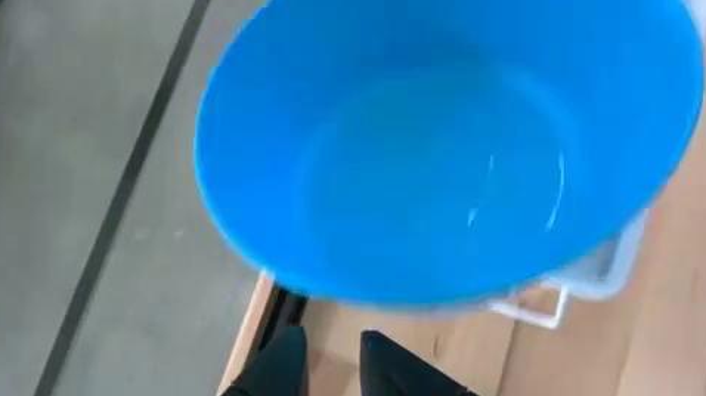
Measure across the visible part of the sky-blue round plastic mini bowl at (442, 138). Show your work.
True size: about 11.1 cm
Edge pixels: (195, 151), (683, 151)
Size in pixels = 683 - 195 = 488 px
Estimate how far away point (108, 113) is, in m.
1.73
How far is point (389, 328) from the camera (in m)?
0.30
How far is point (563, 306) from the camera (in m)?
0.26
